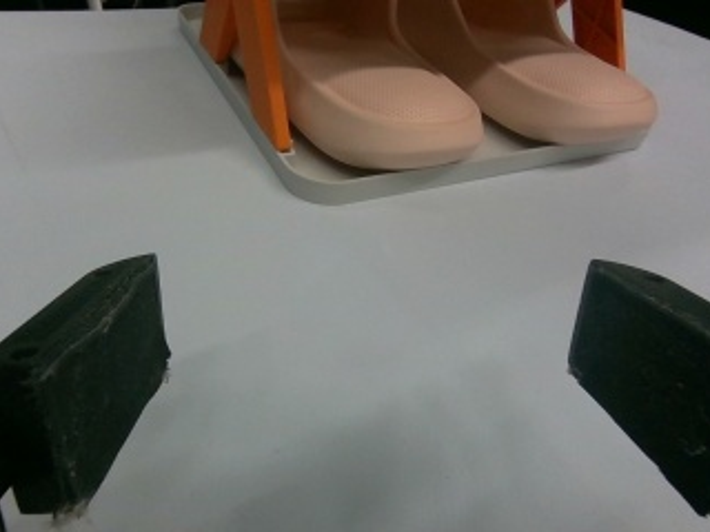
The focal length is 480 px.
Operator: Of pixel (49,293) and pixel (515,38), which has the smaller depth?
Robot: pixel (49,293)
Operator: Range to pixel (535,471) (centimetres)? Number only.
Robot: 14.1
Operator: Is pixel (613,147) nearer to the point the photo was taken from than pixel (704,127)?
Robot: Yes
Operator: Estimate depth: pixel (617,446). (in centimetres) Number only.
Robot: 15.1
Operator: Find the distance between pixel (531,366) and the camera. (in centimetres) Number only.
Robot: 17.0
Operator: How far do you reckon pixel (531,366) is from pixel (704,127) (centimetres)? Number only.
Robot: 28.5
